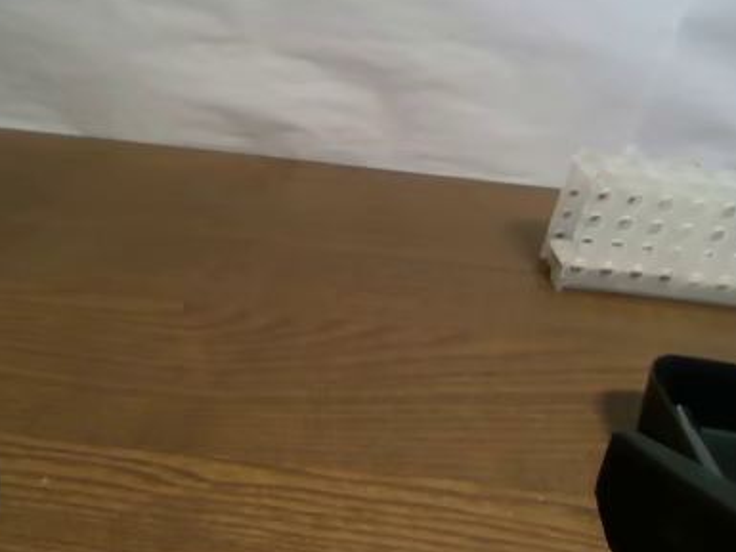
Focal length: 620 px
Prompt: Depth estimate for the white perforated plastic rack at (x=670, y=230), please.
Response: 17.5 inches

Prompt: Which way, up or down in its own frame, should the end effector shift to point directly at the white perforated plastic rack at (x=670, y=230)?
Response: down

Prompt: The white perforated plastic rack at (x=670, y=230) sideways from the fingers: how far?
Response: 10.3 inches to the right

